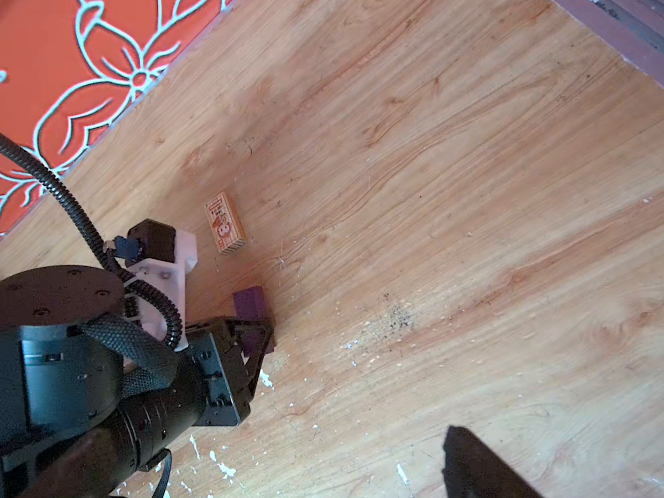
**Question:** What's the camera's distance to the spot at pixel [414, 207]? In cm, please. Just the number.
**Answer:** 33.3

**Question:** What's the camera's distance to the spot at pixel [195, 480]? In cm, please. Just the number.
**Answer:** 34.8

**Question:** What's the camera's distance to the spot at pixel [400, 178]? In cm, please. Just the number.
**Answer:** 34.3

**Question:** What's the camera's distance to the spot at pixel [355, 350]? In cm, please. Just the number.
**Answer:** 32.4

